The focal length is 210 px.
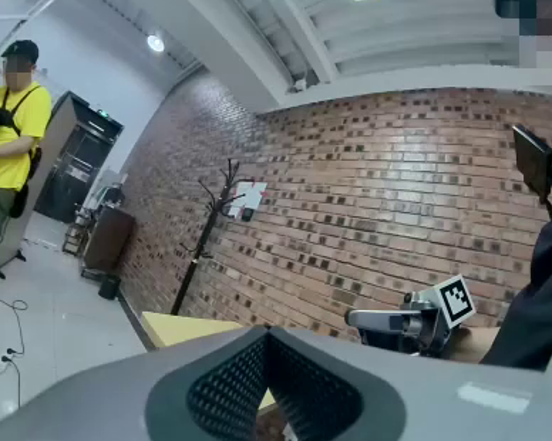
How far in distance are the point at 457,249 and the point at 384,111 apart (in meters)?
0.95

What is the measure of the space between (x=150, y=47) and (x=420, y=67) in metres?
6.70

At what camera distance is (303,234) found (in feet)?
4.01

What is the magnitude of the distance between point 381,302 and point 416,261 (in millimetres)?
236

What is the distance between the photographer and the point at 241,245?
1.46 m

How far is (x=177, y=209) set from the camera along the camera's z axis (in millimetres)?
2188

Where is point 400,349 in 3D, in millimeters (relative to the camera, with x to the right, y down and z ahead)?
(182, 186, 261)

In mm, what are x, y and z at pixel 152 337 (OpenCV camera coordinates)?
(-454, 439, 670)

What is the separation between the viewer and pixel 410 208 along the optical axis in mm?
948

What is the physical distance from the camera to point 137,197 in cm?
321.9

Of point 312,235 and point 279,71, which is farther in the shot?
point 279,71

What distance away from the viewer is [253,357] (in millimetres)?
89

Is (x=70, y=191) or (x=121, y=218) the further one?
(x=70, y=191)

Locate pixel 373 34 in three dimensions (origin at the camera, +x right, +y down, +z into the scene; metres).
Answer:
(0.756, -1.415, 1.268)

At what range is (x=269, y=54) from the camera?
1663mm

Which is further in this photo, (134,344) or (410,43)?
(134,344)

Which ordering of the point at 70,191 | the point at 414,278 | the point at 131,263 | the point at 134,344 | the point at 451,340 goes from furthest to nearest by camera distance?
the point at 70,191 > the point at 131,263 > the point at 134,344 > the point at 414,278 > the point at 451,340

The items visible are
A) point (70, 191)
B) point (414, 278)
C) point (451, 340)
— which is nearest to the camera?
point (451, 340)

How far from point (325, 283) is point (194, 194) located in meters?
1.61

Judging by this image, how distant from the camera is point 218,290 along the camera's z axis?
1.41m

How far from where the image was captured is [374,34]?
1.26 meters

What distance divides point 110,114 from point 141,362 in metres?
6.71

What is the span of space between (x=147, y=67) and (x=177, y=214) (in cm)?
553.0
